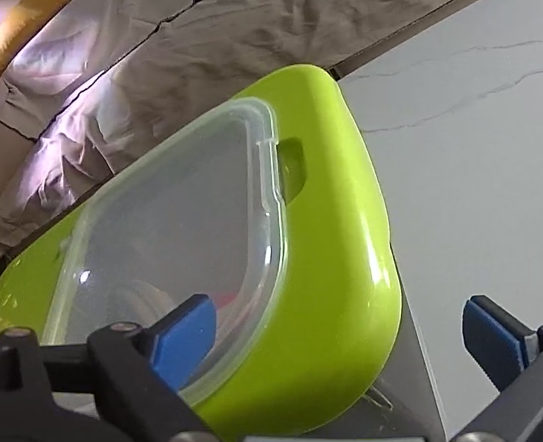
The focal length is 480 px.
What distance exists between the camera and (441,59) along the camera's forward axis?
499 mm

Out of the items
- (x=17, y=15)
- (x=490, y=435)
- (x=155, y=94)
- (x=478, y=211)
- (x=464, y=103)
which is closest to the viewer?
(x=490, y=435)

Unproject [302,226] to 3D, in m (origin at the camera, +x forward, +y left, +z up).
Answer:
(0.184, -0.012, -0.002)

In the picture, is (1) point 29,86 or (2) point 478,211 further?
(1) point 29,86

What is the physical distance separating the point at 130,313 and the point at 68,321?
54mm

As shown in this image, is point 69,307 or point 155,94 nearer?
point 69,307

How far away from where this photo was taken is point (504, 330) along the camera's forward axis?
10.4 centimetres

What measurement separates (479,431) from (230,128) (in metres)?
0.217

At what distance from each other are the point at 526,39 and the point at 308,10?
0.571 meters

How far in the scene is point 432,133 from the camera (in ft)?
1.409

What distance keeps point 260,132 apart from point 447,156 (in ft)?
0.747

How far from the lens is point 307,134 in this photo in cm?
21.8

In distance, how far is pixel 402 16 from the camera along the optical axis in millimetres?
903

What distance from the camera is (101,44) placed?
1.521m

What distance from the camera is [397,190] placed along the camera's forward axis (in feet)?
1.341

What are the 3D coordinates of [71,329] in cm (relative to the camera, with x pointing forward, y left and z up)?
(25.3, 11.3, -6.1)

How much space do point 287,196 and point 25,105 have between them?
173.9 cm

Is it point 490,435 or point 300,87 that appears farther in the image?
point 300,87

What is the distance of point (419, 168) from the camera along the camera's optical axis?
1.344 feet

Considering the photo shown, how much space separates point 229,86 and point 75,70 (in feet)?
2.861

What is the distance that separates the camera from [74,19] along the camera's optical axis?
1480 millimetres

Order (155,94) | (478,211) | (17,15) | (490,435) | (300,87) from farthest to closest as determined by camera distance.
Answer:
1. (17,15)
2. (155,94)
3. (478,211)
4. (300,87)
5. (490,435)

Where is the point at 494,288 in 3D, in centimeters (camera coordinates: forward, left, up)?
(29.2, -14.3, -4.6)
